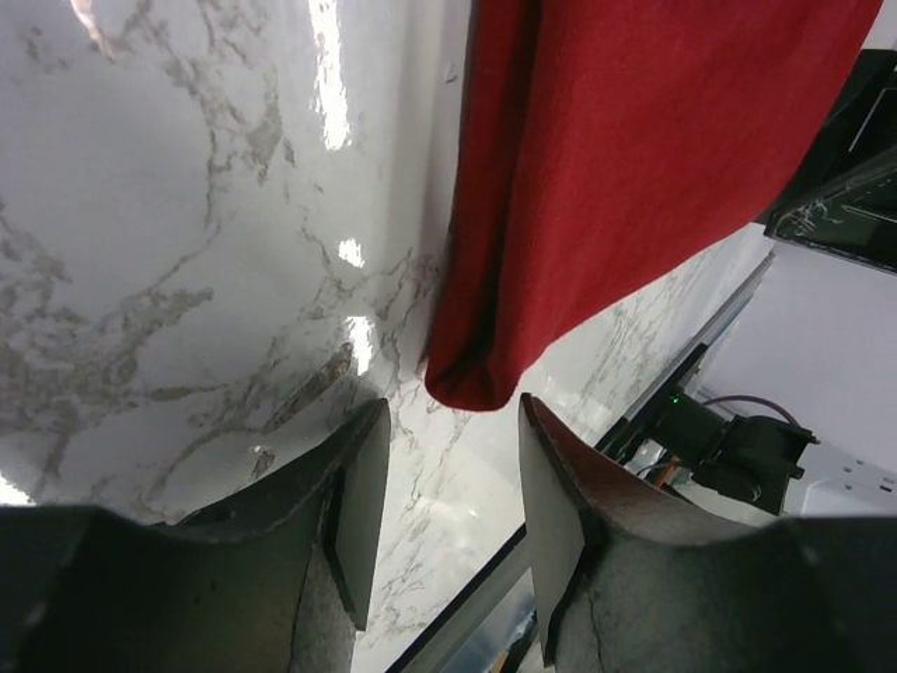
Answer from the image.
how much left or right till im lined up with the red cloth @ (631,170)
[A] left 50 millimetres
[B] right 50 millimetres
B
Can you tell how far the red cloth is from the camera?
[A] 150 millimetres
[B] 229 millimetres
A
